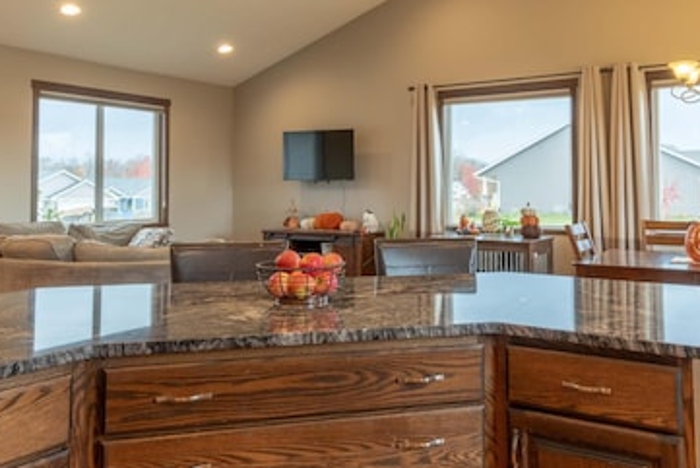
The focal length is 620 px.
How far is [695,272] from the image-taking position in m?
3.23

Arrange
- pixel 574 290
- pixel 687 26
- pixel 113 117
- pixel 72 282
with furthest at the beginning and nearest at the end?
pixel 113 117 > pixel 687 26 > pixel 72 282 > pixel 574 290

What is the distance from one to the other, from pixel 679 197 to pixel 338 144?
362 centimetres

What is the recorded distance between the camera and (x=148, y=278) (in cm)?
395

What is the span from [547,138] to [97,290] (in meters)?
4.91

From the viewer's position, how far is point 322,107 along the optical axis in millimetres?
7461

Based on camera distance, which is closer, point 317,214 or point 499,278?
point 499,278

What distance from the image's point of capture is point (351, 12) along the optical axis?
7.01 meters

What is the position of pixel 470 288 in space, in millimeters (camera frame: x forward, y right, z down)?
(2027, 405, 182)

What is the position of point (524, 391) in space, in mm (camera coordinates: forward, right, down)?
(1433, 420, 377)

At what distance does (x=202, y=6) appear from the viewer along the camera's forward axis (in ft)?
20.6

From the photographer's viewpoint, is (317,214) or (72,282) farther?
(317,214)

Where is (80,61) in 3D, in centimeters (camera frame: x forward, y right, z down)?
(695, -277, -179)

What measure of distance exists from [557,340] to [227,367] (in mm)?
744

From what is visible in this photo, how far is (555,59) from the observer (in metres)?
5.83

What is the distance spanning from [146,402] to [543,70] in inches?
215

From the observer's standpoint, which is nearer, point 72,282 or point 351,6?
point 72,282

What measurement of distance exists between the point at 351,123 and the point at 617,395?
6179 millimetres

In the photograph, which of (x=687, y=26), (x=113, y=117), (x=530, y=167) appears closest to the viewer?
(x=687, y=26)

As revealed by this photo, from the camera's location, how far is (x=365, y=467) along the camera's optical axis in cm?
143

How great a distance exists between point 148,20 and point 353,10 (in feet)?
6.93

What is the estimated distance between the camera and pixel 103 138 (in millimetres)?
7245

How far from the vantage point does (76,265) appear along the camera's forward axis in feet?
12.7
